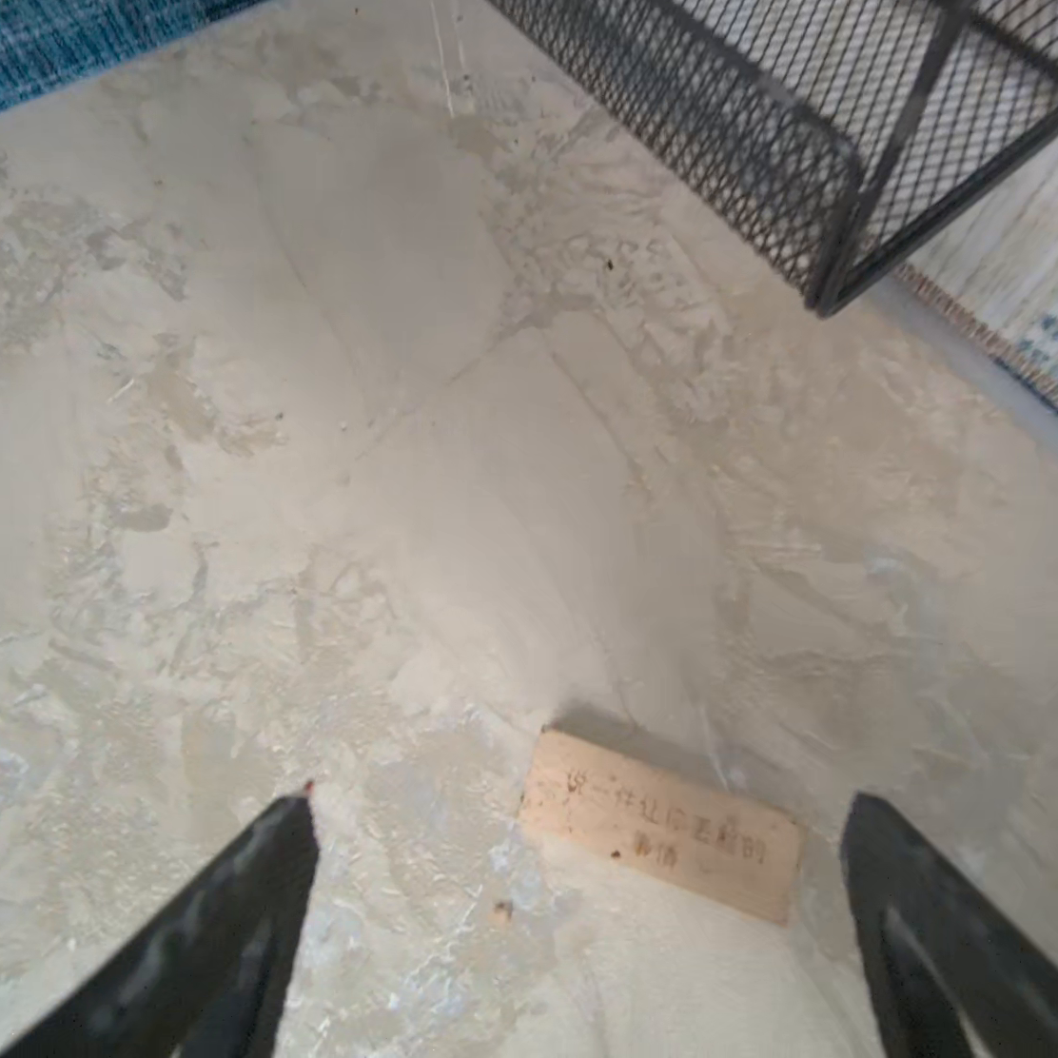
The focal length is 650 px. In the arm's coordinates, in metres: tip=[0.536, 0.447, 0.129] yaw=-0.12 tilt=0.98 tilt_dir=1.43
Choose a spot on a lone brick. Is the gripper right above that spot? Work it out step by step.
Lone brick: pixel (662, 822)
Where the gripper would land: (563, 852)
Offset right in the image ≈ 0.027 m
Offset up in the image ≈ 0.006 m
Image right, in the arm's axes = (cos(yaw), sin(yaw)) = (cos(-0.12), sin(-0.12)) = (0.993, -0.120)
Image up, in the arm's axes = (-sin(yaw), cos(yaw)) = (0.120, 0.993)
Move = offset right × image right + offset up × image up = 0.027 × (0.993, -0.120) + 0.006 × (0.120, 0.993) = (0.028, 0.003) m
Goal = tip + move = (0.536, 0.447) + (0.028, 0.003) = (0.564, 0.450) m
Distance to move = √(0.028² + 0.003²) = 0.028 m
Lined up (within 0.02 m)? 0.028 ≥ 0.02, so no
